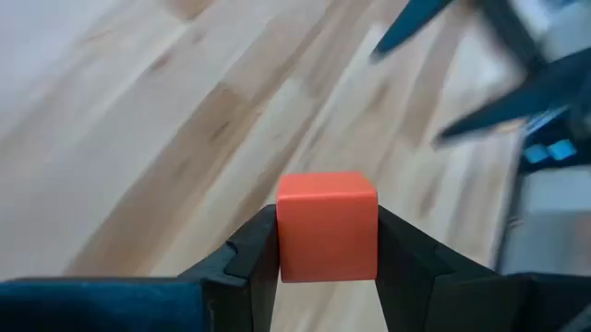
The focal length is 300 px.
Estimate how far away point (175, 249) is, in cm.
21.0
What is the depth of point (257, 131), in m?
0.25
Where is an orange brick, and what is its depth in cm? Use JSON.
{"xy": [327, 201], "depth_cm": 8.8}
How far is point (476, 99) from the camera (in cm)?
43.4
